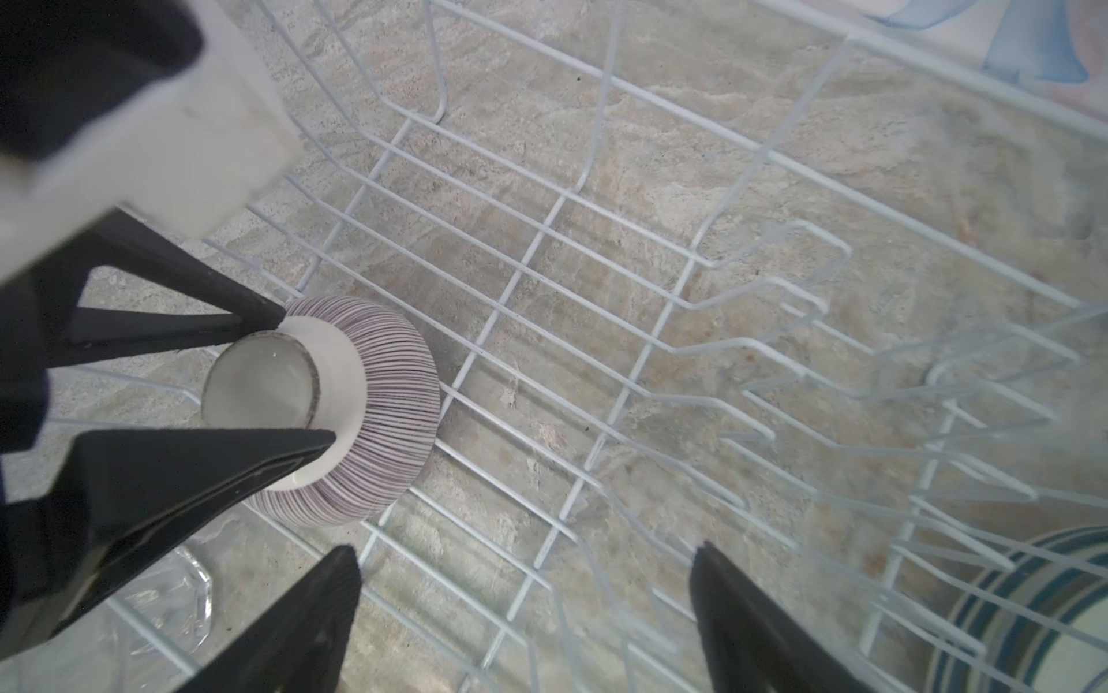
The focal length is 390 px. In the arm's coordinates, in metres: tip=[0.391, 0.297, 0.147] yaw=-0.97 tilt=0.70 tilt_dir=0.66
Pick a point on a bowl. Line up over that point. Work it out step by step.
Bowl: pixel (390, 408)
Going straight down, the gripper lands at: (532, 503)
Gap right in the picture ≈ -0.064 m
Gap up in the picture ≈ 0.044 m
Picture right, in the arm's axes = (cos(yaw), sin(yaw)) = (cos(-0.97), sin(-0.97)) = (0.565, -0.825)
Picture up, in the arm's axes = (-sin(yaw), cos(yaw)) = (0.825, 0.565)
Move = gap right × picture right + gap up × picture up = -0.064 × (0.565, -0.825) + 0.044 × (0.825, 0.565) = (0.000, 0.078) m
Target = tip + move = (0.391, 0.297) + (0.000, 0.078) = (0.391, 0.375) m
Length of the move = √(0.000² + 0.078²) = 0.078 m
Lined up before moving (within 0.02 m)? 0.078 ≥ 0.02, so no
